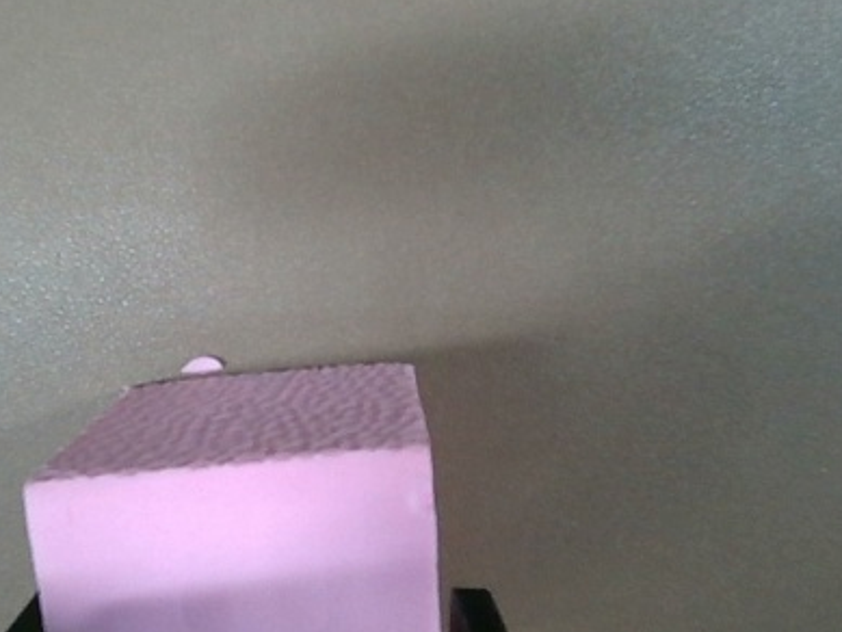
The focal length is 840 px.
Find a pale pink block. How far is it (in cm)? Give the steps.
Location: (232, 535)
Edge pixels: (45, 625), (436, 598)
Size in the image = sqrt((436 - 45)**2 + (625 - 598)**2) = 392 px
Actual size ~ 5.8 cm
Distance = focal length * actual size / size in the image = 840 * 5.8 / 392 = 12.4 cm
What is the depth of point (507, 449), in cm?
18.0
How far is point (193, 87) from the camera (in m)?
0.172
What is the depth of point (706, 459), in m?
0.178
